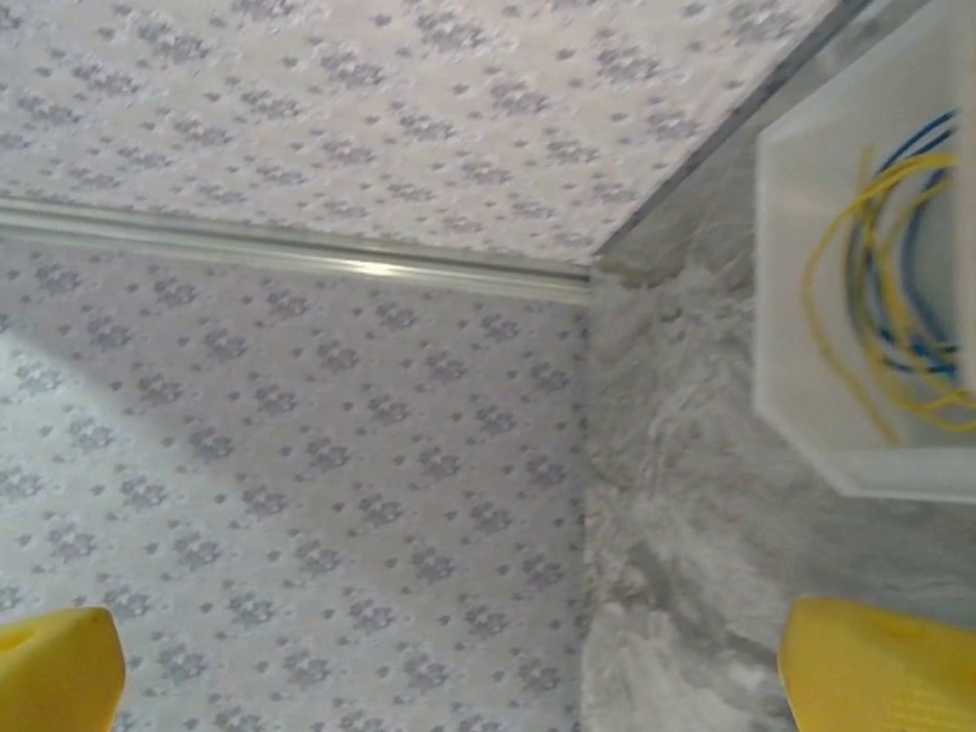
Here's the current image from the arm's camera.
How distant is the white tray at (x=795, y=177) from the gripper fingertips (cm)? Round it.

32 cm

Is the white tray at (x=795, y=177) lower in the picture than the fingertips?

no

